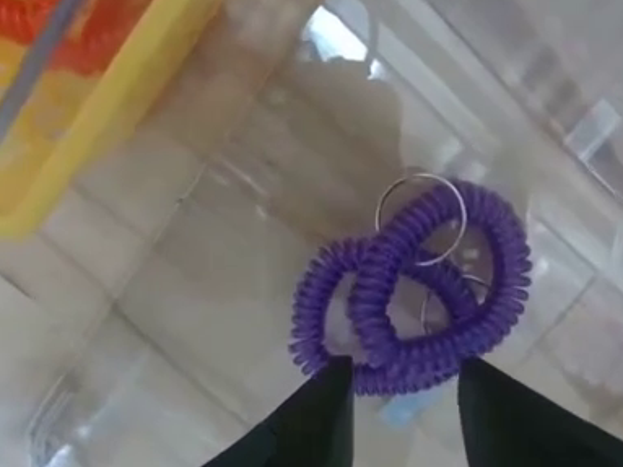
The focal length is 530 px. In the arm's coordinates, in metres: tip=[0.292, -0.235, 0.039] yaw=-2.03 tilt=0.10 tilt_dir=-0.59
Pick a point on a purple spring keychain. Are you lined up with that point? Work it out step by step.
Purple spring keychain: pixel (410, 363)
Going straight down, the gripper lands at: (398, 327)
Offset right in the image ≈ 0.004 m
Offset up in the image ≈ -0.009 m
Image right, in the arm's axes = (cos(yaw), sin(yaw)) = (cos(-2.03), sin(-2.03)) = (-0.443, -0.896)
Image up, in the arm's axes = (-sin(yaw), cos(yaw)) = (0.896, -0.443)
Move = offset right × image right + offset up × image up = 0.004 × (-0.443, -0.896) + (-0.009) × (0.896, -0.443) = (-0.010, 0.000) m
Target = tip + move = (0.292, -0.235) + (-0.010, 0.000) = (0.282, -0.235) m
Length of the move = √((-0.010)² + 0.000²) = 0.010 m
Lined up (within 0.02 m)? 0.010 < 0.02, so yes
